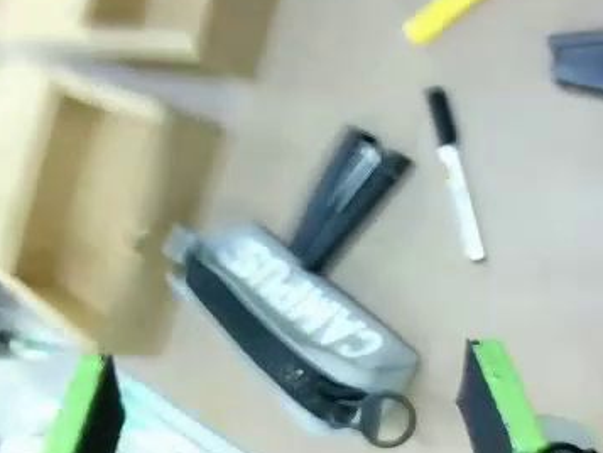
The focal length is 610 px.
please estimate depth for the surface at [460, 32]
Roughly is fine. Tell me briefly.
About 475 millimetres from the camera.
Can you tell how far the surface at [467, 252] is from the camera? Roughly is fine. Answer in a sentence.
Its depth is about 455 millimetres.
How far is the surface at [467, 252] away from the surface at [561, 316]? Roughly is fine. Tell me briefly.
roughly 87 millimetres
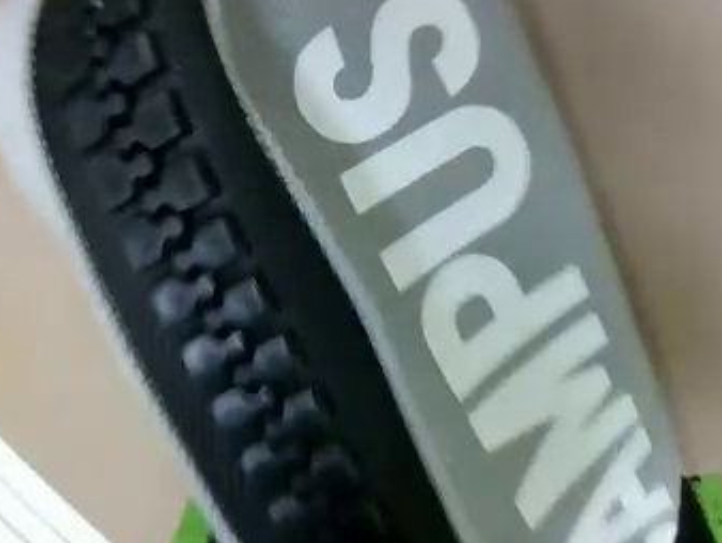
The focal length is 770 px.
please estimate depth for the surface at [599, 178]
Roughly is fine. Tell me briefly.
About 164 millimetres from the camera.
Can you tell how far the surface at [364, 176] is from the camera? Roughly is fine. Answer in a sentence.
Its depth is about 129 millimetres.
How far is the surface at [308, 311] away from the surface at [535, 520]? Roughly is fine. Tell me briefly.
roughly 74 millimetres
